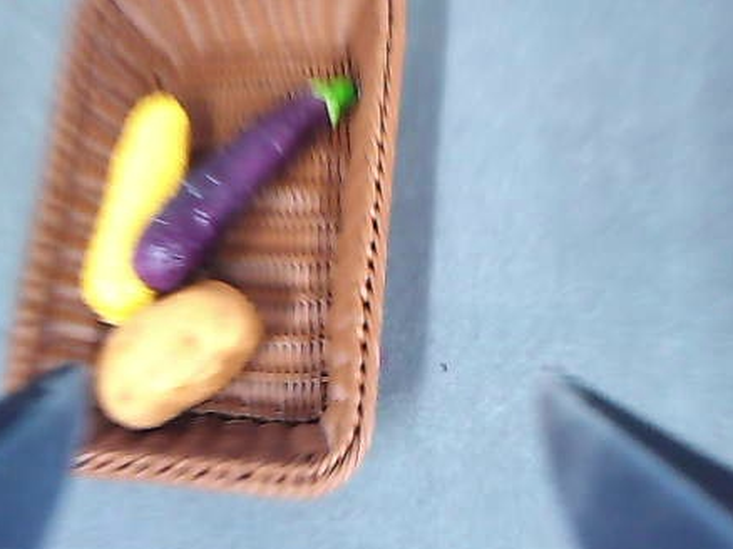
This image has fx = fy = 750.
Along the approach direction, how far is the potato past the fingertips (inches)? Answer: 8.1 inches
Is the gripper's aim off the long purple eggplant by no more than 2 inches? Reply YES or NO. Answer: NO
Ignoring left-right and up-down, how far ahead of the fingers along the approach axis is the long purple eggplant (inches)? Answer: 9.9 inches
